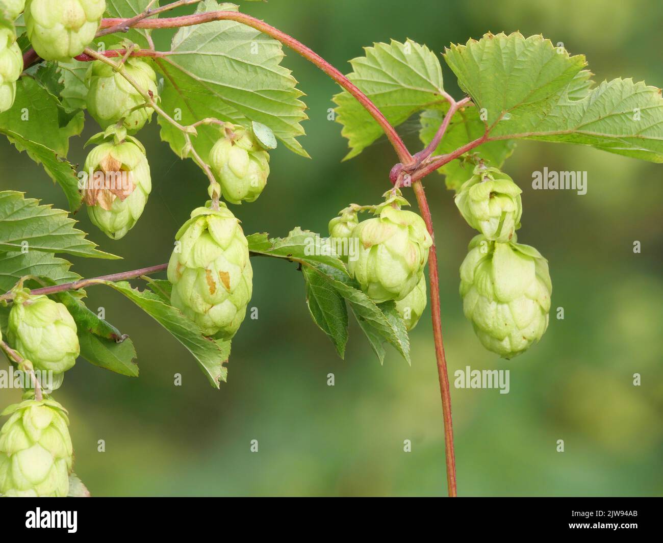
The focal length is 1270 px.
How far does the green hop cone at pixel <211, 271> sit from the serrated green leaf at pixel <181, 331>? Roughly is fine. 0.03 meters
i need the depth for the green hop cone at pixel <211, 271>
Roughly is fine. 0.34 meters
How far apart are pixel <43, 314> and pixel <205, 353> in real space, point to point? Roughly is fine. 0.05 meters
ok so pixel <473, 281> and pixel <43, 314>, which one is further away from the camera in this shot pixel <473, 281>
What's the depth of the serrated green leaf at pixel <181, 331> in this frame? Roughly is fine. 0.36 meters
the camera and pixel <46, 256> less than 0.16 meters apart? no
